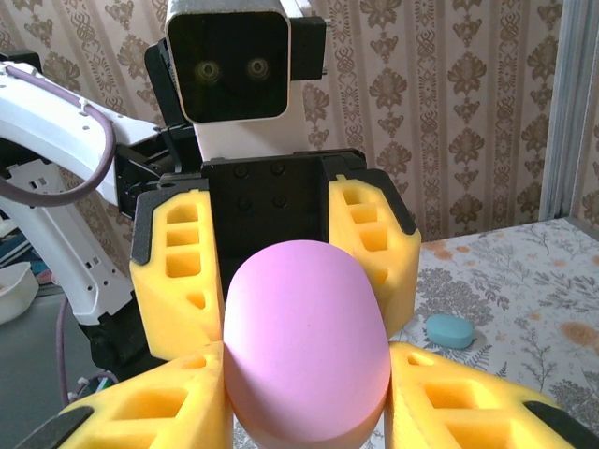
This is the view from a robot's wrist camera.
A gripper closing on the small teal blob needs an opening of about 58mm.
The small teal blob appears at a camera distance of 479mm.
